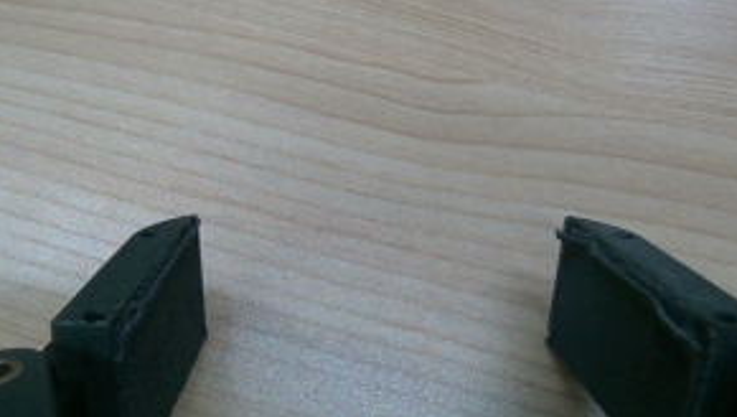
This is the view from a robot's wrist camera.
depth to pixel (451, 36) = 14.7cm.
depth to pixel (151, 387) = 6.8cm.
sensor-to-pixel (496, 403) distance = 10.1cm.
camera-to-pixel (634, 161) distance = 13.0cm.
